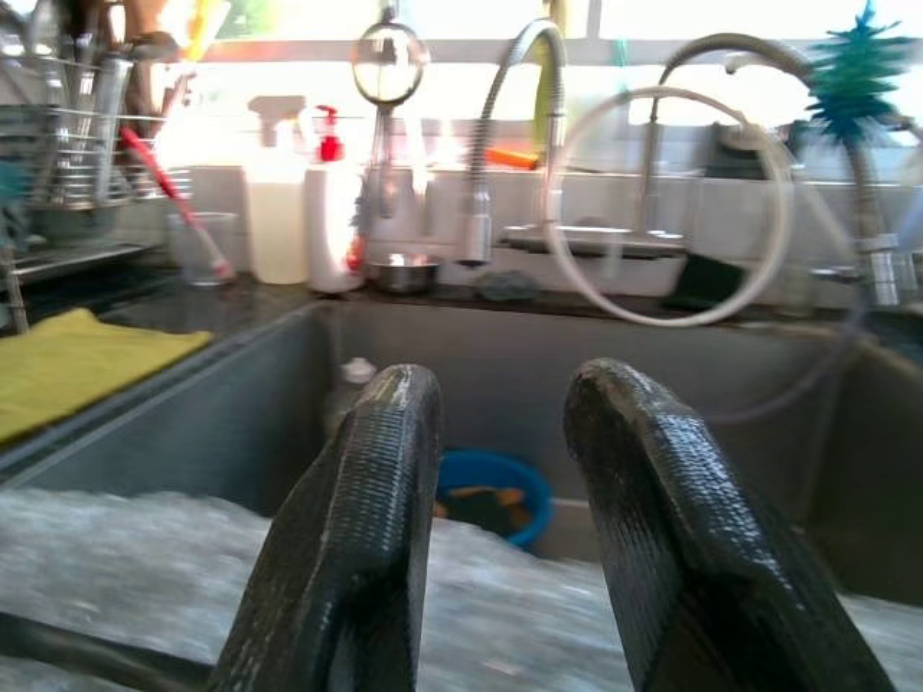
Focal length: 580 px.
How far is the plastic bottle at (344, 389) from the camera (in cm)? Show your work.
True size ≈ 7.8 cm
Edges: (324, 419), (365, 360)
Apparent size = √((365 - 324)² + (419 - 360)²) = 72 px
Depth = focal length × true size / apparent size = 580 × 7.8 / 72 = 62.8 cm
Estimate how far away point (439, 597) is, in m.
0.175
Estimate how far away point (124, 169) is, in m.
0.578
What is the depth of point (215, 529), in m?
0.204
